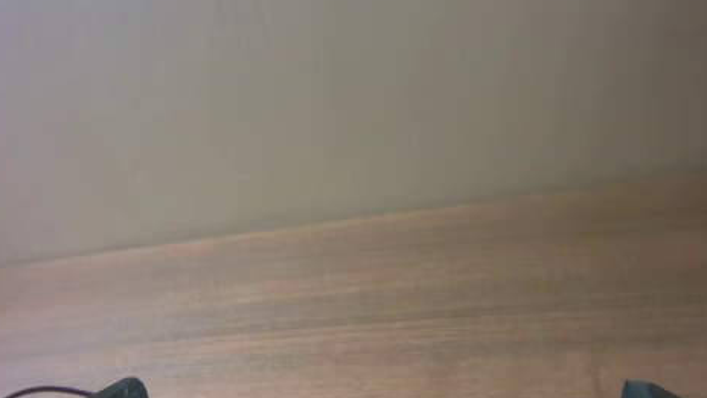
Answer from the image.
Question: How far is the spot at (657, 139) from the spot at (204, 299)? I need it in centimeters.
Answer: around 54.4 cm

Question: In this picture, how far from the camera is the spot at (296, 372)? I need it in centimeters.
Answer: around 39.4 cm

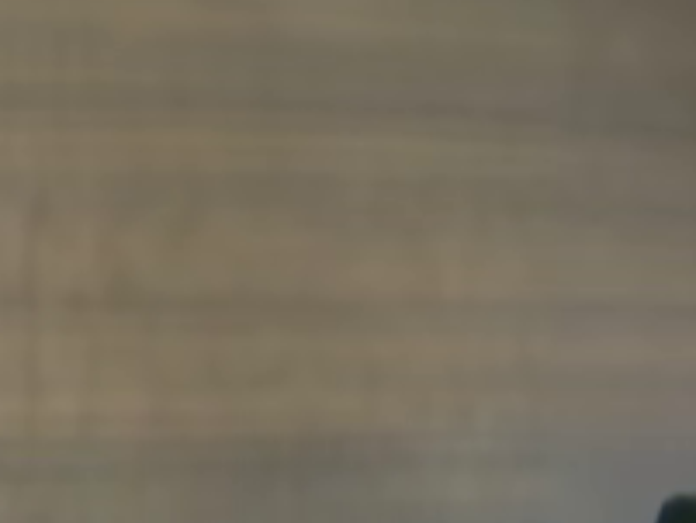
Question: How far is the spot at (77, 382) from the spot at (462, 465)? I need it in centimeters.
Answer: around 14.8 cm

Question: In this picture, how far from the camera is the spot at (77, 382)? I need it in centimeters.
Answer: around 40.3 cm

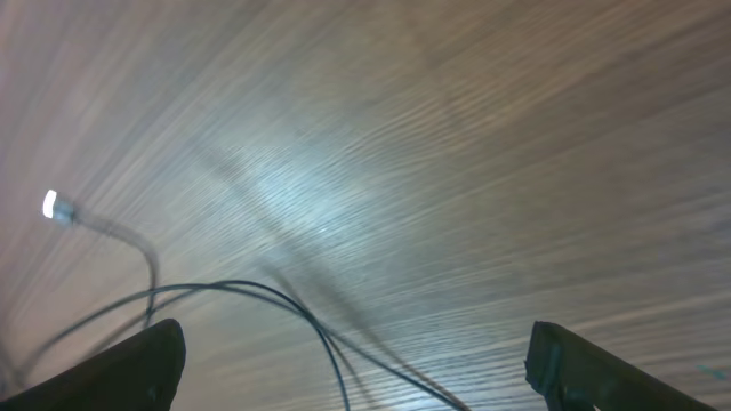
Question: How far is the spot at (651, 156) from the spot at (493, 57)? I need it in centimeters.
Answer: around 9.0 cm

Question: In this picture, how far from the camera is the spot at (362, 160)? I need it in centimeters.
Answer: around 24.6 cm

